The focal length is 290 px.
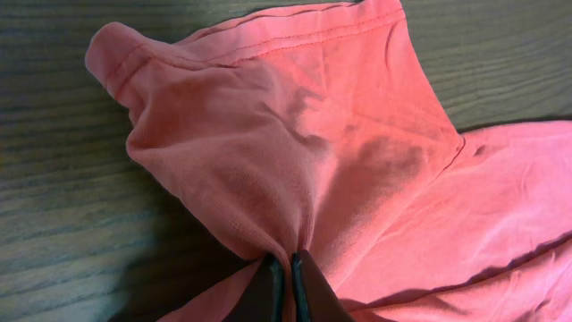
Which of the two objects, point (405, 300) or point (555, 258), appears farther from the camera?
point (555, 258)

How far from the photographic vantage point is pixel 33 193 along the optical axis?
0.407ft

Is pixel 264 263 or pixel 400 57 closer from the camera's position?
pixel 264 263

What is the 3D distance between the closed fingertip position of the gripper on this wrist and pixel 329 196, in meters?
0.088

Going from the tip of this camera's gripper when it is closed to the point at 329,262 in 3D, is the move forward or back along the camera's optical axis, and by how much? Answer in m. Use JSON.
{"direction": "forward", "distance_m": 0.076}

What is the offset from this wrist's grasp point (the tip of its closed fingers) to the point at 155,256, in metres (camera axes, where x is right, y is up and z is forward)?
(-0.065, -0.013, 0.048)

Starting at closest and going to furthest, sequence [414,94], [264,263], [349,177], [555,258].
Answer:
[264,263]
[349,177]
[414,94]
[555,258]

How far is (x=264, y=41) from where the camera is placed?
16.3 centimetres

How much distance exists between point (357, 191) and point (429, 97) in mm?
96

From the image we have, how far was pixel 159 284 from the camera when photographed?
5.67 inches

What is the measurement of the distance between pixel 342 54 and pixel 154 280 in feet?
0.548

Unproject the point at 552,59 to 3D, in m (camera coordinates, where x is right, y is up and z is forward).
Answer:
(0.268, 0.103, 0.292)

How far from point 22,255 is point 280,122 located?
0.426 feet

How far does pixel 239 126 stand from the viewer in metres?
0.145

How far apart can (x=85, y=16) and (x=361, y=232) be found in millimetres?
184

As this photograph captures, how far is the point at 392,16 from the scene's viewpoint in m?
0.198

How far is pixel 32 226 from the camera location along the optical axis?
12.4 cm

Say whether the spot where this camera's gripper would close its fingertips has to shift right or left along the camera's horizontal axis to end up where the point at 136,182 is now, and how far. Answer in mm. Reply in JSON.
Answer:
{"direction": "left", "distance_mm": 73}

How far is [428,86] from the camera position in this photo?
21.7 cm

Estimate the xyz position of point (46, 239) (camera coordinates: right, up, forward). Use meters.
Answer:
(-0.106, -0.034, 0.126)

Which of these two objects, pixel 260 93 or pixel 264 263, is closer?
pixel 264 263

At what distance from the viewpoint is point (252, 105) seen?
153mm

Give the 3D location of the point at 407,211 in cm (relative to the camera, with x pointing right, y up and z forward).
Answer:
(8.3, -3.5, 20.2)

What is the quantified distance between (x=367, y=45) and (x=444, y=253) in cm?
16.0

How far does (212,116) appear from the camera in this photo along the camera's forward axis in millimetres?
144

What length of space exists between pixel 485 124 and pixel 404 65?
10.4 centimetres

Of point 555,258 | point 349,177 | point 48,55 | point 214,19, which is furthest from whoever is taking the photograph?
point 555,258
